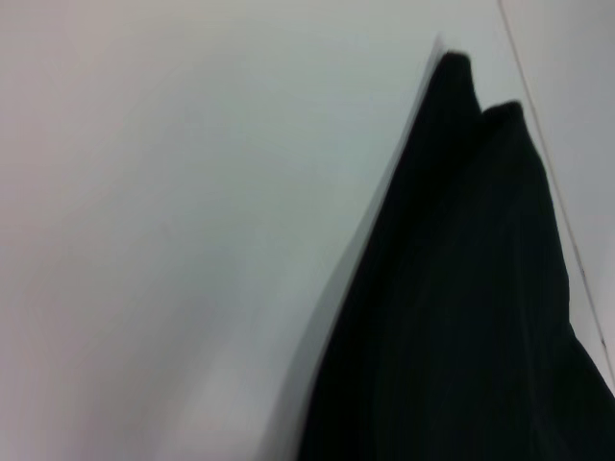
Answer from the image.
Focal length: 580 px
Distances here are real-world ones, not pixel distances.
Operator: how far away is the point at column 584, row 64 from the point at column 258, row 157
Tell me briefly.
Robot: Close to 41.6 centimeters.
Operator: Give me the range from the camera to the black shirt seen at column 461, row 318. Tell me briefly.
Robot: 22.4 centimeters.
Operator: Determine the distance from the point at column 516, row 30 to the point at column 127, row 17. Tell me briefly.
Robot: About 27.0 centimeters.
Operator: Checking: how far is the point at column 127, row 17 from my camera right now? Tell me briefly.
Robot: Maybe 12.8 centimeters.
